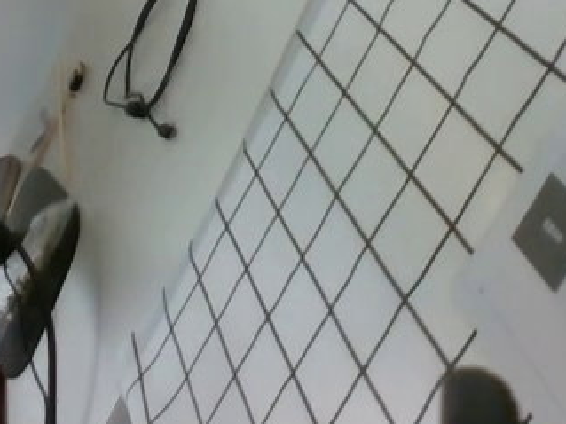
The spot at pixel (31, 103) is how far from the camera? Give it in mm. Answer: I'd say 1164 millimetres.
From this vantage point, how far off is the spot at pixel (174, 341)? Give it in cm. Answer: The spot at pixel (174, 341) sits about 66.2 centimetres away.
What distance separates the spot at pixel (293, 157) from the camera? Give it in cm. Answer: 60.1 centimetres from the camera.
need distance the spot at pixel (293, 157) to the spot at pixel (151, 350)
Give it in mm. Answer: Just about 174 millimetres.
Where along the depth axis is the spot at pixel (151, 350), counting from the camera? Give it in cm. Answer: The camera is 69.2 centimetres from the spot at pixel (151, 350).
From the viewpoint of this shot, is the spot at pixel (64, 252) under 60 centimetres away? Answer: No
